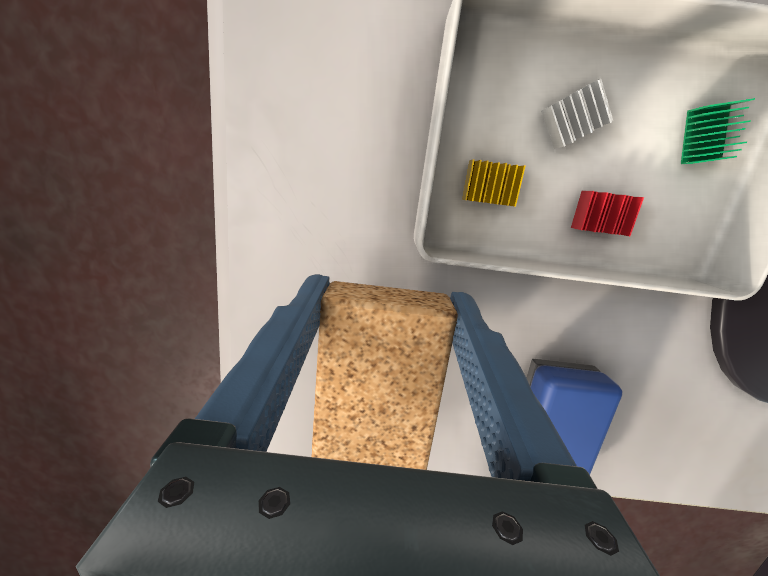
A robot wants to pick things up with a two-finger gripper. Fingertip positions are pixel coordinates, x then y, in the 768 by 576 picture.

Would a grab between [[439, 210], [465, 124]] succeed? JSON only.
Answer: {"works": false, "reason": "slips"}

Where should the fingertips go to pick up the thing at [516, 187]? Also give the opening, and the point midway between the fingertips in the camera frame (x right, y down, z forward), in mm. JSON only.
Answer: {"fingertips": [[480, 221], [498, 141]], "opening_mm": 45, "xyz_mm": [62, -62, 190]}

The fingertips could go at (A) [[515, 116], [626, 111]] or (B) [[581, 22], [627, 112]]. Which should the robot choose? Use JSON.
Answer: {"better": "A", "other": "slips"}

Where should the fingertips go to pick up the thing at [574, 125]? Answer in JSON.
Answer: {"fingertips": [[559, 75], [586, 154]]}

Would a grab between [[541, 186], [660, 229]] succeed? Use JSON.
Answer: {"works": true}

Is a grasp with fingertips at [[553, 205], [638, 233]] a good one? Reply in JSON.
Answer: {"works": true}

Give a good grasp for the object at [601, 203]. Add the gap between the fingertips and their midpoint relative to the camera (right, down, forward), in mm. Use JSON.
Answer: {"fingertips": [[540, 194], [661, 222]], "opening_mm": 77, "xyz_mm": [130, -47, 194]}

